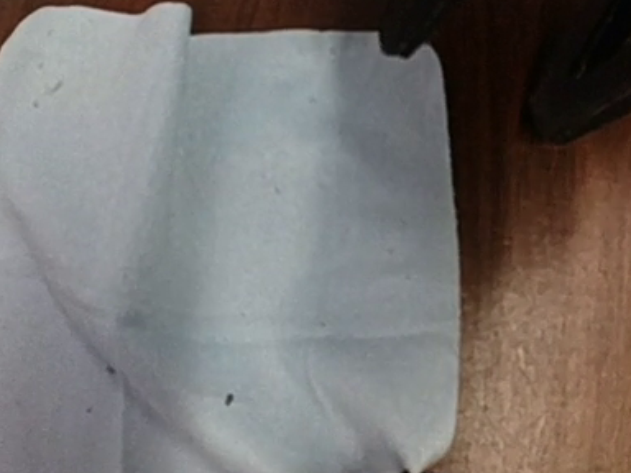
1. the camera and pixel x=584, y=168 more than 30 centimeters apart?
no
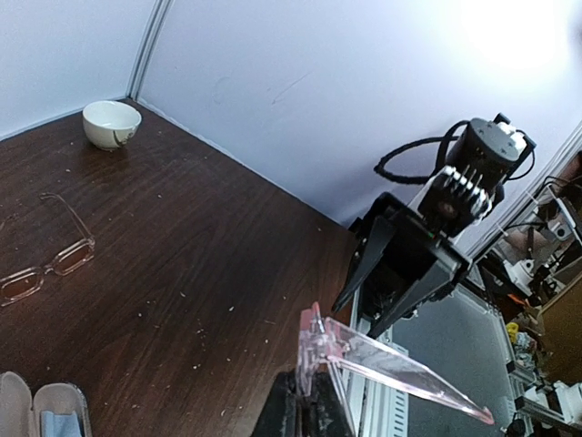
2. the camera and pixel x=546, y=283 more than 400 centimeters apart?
no
